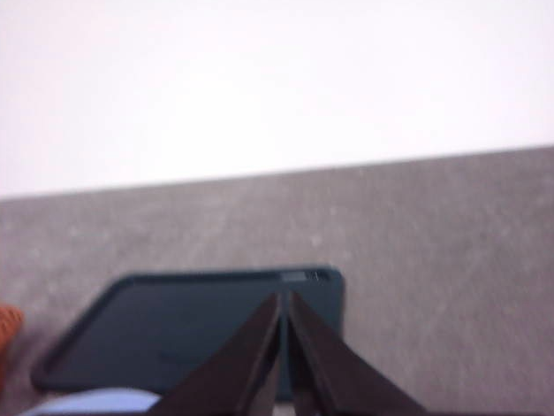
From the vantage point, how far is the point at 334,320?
34.7cm

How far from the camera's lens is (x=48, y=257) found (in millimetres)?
579

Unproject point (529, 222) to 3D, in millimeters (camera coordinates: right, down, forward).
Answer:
(290, 17, 457)

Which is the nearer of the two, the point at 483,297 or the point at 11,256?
the point at 483,297

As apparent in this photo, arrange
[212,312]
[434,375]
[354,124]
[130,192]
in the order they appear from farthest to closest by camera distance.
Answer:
[130,192] → [354,124] → [212,312] → [434,375]

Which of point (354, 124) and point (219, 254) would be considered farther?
point (354, 124)

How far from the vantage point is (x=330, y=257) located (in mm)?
455

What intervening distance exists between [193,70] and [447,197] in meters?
0.48

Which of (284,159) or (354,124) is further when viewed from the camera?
(284,159)

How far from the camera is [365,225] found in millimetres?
515

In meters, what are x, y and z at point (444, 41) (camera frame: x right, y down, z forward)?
(0.262, -0.260, 0.623)

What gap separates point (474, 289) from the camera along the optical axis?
1.198 ft

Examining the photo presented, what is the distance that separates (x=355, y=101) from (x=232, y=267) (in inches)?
15.12

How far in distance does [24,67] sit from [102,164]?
22.3 cm

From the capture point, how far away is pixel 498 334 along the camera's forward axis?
31.2cm

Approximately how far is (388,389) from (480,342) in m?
0.28

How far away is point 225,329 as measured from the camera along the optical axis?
0.36 meters

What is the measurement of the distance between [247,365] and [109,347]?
0.33 meters

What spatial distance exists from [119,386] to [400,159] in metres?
0.57

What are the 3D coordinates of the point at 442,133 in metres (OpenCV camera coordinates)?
(0.283, -0.128, 0.682)

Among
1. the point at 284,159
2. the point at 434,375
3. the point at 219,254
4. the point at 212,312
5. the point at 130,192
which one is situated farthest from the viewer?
the point at 130,192

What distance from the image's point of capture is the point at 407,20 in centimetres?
62.0

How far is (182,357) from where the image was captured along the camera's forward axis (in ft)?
1.10
